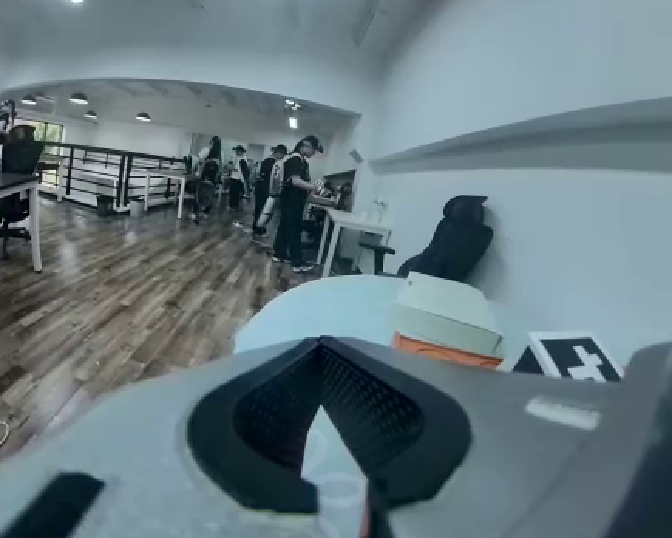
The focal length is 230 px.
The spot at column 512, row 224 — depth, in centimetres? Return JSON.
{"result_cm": 98.4}
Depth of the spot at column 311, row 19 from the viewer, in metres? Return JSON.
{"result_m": 1.934}
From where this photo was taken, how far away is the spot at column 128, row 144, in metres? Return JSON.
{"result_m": 3.329}
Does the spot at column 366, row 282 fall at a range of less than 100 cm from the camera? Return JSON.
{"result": true}
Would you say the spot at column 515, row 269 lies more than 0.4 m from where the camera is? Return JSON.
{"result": true}
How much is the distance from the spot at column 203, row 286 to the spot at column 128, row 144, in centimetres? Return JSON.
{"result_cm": 446.4}
